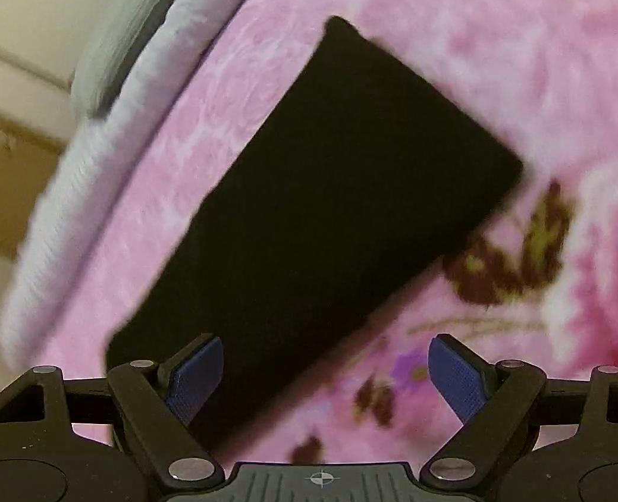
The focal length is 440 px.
**What's the front-to-back distance from point <108, 497> to point <238, 96>, relative to the camera? Report lengths in cm. Don't use digits.**
fifty centimetres

**Can you estimate how far point <108, 497> is from point <375, 185>? Report lengths in cm. Don't use digits.**
twenty centimetres

**Taking depth into account, what's the distance between point <238, 96> and point <342, 246>? Report lengths in cm. Don't use digits.**
thirty-nine centimetres

**What depth would a depth sensor at the camera report for point <521, 229>? Report lengths in cm. Don't use digits.**
eighteen centimetres

**How far off is point <407, 298> from whoever took this picture? Report lengths in cm. Don't use digits.**
twenty-one centimetres

